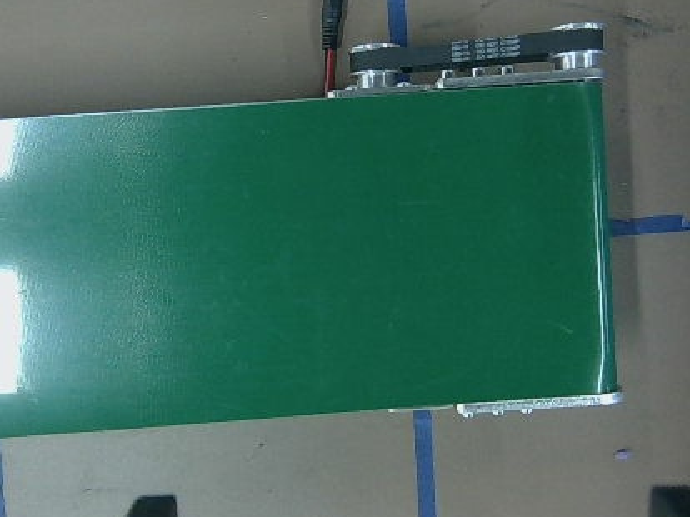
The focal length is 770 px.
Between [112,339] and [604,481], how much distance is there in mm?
287

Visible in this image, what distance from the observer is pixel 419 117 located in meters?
0.364

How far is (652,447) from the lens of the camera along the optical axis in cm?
44.9

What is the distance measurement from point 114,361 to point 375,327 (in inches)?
4.97

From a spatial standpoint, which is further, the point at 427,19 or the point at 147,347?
the point at 427,19

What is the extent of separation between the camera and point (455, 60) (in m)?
0.372

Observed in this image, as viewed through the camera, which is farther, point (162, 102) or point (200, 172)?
point (162, 102)

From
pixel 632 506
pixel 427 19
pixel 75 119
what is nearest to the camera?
pixel 75 119

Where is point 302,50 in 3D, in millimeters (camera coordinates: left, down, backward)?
(24, -115, -423)

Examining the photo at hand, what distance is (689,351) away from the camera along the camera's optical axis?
1.454ft

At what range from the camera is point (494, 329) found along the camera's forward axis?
0.373 meters

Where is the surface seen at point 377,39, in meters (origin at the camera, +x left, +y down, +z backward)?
(-0.018, -0.122, -0.423)

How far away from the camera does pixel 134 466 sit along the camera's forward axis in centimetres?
44.5

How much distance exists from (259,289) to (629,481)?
9.76 inches

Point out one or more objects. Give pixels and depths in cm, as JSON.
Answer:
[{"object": "green conveyor belt", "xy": [215, 271], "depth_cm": 37.1}]

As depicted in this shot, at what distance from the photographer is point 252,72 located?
0.424m

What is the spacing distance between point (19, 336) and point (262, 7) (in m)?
0.213

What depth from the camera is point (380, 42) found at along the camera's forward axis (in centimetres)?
42.3
